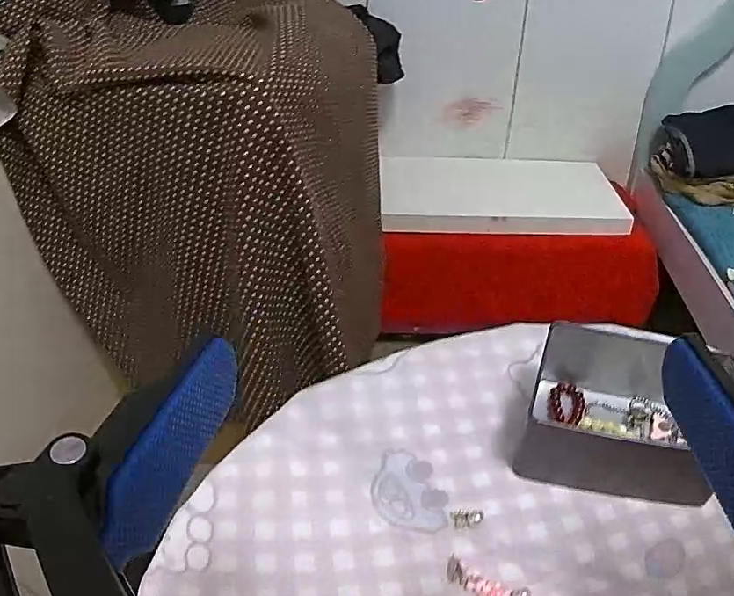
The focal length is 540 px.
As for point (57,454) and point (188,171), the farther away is point (188,171).
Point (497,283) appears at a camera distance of 123.3 centimetres.
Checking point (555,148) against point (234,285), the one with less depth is point (234,285).
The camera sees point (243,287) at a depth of 70.4 centimetres.
